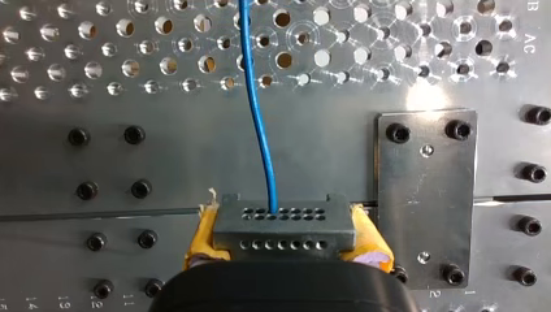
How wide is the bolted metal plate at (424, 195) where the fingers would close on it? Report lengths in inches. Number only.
2.1
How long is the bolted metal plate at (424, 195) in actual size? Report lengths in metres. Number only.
0.100
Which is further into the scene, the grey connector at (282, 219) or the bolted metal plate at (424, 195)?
bolted metal plate
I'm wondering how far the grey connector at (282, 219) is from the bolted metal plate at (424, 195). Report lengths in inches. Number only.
4.8
